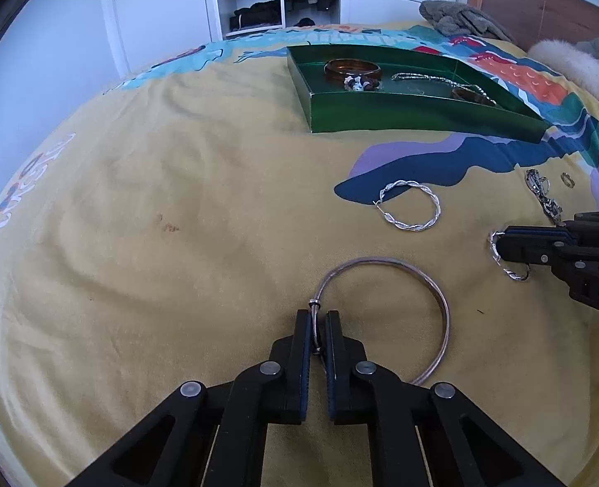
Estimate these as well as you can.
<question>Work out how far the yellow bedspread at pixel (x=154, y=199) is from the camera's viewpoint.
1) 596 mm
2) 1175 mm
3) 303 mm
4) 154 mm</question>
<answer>4)</answer>
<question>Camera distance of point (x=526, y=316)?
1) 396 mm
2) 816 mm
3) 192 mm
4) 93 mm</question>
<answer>4)</answer>
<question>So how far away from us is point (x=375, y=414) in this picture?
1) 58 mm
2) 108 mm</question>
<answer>1)</answer>
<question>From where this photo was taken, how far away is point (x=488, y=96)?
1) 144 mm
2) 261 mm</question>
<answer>2)</answer>
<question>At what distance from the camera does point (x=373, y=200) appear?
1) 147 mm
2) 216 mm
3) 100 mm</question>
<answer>1)</answer>
